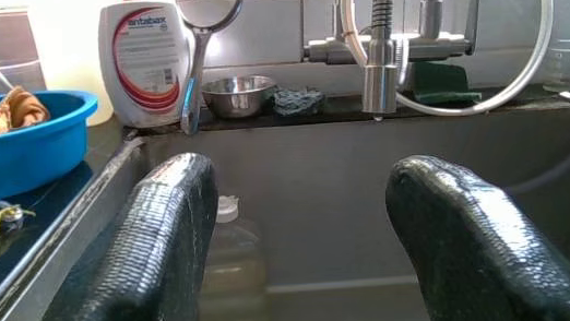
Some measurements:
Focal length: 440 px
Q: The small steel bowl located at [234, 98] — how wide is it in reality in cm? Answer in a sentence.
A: My estimate is 7.4 centimeters.
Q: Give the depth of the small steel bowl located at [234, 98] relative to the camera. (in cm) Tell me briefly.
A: Estimated at 46.7 centimeters.
